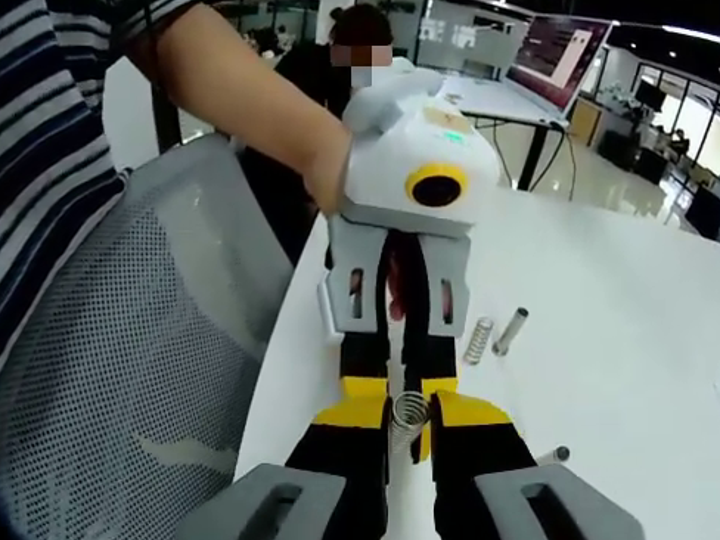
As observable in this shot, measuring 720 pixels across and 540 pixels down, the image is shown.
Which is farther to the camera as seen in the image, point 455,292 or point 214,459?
point 214,459

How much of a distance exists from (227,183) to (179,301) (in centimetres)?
11.8

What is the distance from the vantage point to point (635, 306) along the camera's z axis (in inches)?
12.37

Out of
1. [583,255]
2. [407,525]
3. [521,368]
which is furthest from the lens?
[583,255]

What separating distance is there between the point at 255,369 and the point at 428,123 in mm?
256

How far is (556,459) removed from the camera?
0.14 metres

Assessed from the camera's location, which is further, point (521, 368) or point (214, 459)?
point (521, 368)

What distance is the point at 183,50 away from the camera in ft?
0.60

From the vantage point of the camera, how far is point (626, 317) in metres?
0.30

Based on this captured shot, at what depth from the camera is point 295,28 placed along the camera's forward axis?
148.27 inches

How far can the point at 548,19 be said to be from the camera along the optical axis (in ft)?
1.56

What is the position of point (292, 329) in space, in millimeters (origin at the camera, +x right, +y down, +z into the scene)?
(-64, 56, 288)

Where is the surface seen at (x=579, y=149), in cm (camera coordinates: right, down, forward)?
(304.0, -170.4, 336.9)

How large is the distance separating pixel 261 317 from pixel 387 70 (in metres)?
0.25

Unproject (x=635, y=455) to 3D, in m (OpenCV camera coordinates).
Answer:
(0.250, 0.184, 0.167)

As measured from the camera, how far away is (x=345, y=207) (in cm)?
15.9

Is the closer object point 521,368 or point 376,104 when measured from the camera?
point 376,104

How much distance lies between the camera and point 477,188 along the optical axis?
0.13 m

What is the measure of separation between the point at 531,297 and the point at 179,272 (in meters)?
0.36

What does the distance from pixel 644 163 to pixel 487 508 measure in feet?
16.78

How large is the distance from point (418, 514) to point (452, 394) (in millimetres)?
140

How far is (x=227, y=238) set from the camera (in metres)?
0.27

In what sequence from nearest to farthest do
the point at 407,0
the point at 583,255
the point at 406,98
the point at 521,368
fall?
1. the point at 406,98
2. the point at 521,368
3. the point at 583,255
4. the point at 407,0
